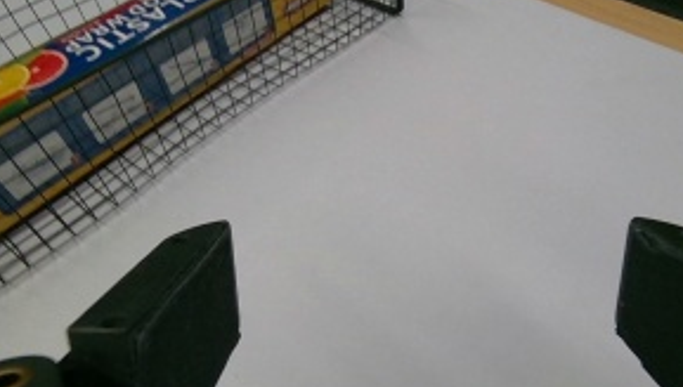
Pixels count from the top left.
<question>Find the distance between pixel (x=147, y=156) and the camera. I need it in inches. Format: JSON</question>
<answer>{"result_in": 13.0}</answer>
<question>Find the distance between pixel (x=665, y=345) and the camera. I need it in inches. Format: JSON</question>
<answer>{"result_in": 3.0}</answer>
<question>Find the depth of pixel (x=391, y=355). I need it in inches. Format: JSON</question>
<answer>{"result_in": 9.0}</answer>
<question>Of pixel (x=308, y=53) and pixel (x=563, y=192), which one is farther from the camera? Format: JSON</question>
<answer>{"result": "pixel (x=308, y=53)"}</answer>
